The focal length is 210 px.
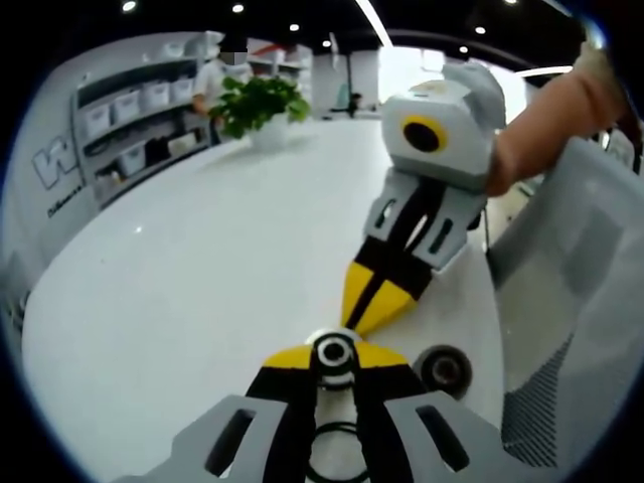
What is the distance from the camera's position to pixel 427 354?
0.113 m

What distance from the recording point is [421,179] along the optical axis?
148 millimetres

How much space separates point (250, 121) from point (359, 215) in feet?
1.848

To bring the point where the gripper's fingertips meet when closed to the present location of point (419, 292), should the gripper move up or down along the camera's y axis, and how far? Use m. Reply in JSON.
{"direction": "up", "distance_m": 0.030}

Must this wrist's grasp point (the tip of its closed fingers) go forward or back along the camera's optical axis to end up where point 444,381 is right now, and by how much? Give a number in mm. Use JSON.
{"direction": "back", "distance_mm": 19}

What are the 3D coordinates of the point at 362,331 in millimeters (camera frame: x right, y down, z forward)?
(22, 56, 134)

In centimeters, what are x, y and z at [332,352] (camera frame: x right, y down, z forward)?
(0.2, 6.5, 12.2)

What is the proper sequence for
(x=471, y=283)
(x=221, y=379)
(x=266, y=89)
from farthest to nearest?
(x=266, y=89) → (x=471, y=283) → (x=221, y=379)

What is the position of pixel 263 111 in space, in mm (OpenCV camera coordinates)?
(-210, -434, 558)

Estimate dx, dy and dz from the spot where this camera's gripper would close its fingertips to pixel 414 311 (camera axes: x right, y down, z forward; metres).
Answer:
(0.066, -0.006, 0.046)

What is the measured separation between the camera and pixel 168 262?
0.227 meters

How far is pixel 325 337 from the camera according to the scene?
126 mm

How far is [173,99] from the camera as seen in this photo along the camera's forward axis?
1241 mm

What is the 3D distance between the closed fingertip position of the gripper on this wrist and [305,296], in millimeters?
72

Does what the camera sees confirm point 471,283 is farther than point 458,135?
Yes

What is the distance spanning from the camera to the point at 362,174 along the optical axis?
411 millimetres

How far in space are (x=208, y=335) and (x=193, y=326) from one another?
0.070 ft

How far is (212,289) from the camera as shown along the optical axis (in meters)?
0.190

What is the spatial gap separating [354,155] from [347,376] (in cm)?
53.8

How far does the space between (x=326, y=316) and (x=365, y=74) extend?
17.059ft

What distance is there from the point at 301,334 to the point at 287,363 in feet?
0.211

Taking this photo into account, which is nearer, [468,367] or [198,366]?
[468,367]

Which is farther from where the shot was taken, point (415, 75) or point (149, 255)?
point (415, 75)

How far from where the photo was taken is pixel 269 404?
2.27 inches

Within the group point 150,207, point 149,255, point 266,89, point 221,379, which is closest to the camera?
point 221,379

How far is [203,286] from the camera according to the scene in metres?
0.194

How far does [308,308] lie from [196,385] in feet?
0.374
